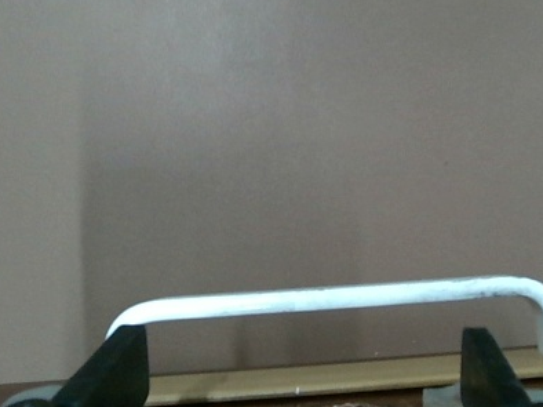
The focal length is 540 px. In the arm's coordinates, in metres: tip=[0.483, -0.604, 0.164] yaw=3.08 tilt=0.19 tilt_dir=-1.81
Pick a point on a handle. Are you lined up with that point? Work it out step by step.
Handle: pixel (346, 297)
Spot straight below the gripper: (313, 280)
Offset right in the image ≈ 0.014 m
Offset up in the image ≈ 0.010 m, ignoring height (the point only appears below the landing spot because of the viewpoint)
Image right, in the arm's axes = (cos(yaw), sin(yaw)) = (cos(3.08), sin(3.08)) = (-0.998, 0.062)
Image up, in the arm's axes = (-sin(yaw), cos(yaw)) = (-0.062, -0.998)
Move = offset right · image right + offset up · image up = 0.014 · (-0.998, 0.062) + 0.010 · (-0.062, -0.998) = (-0.015, -0.009) m
Target = tip + move = (0.483, -0.604) + (-0.015, -0.009) = (0.468, -0.613) m
Distance to move = √((-0.015)² + (-0.009)²) = 0.017 m
Lined up (within 0.02 m)? 0.017 < 0.02, so yes
